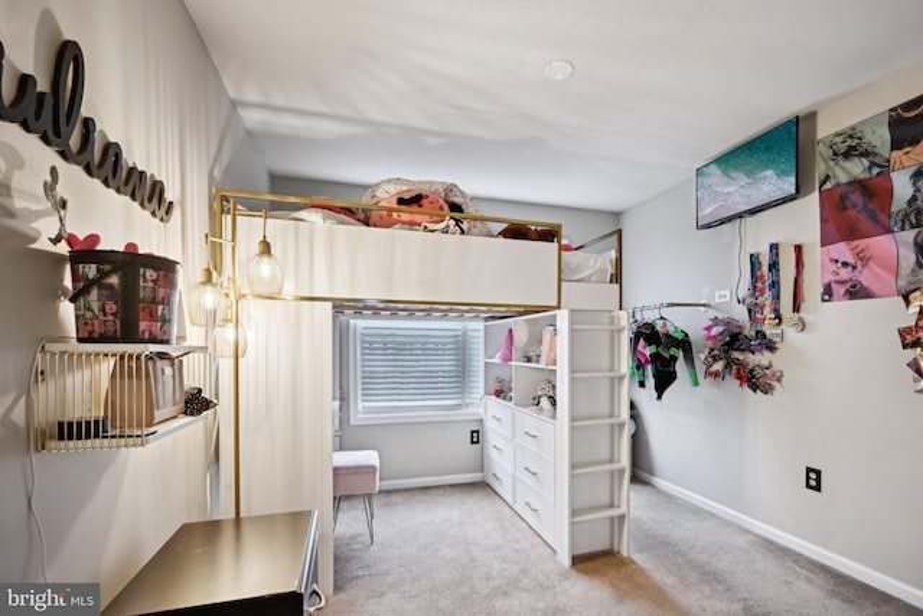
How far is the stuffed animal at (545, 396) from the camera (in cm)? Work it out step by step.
Edge pixels: (549, 378), (549, 417)
Real span: about 28.0 cm
Apparent span = 417 - 378 = 39 px
Focal length: about 420 px
Depth = focal length * real span / apparent span = 420 * 28.0 / 39 = 301.5 cm
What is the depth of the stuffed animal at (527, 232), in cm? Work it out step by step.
Edge pixels: (498, 231), (557, 236)
Real span: about 34.8 cm
Apparent span = sqrt((557 - 498)^2 + (236 - 231)^2) = 59 px
Depth = focal length * real span / apparent span = 420 * 34.8 / 59 = 247.7 cm
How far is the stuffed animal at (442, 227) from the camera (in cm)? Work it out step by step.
Edge pixels: (420, 224), (464, 227)
Real span: about 23.5 cm
Apparent span = sqrt((464 - 420)^2 + (227 - 224)^2) = 44 px
Depth = focal length * real span / apparent span = 420 * 23.5 / 44 = 224.3 cm
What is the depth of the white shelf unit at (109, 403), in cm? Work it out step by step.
Edge pixels: (29, 396), (212, 396)
Real span: about 38.4 cm
Apparent span = 212 - 29 = 183 px
Depth = focal length * real span / apparent span = 420 * 38.4 / 183 = 88.1 cm
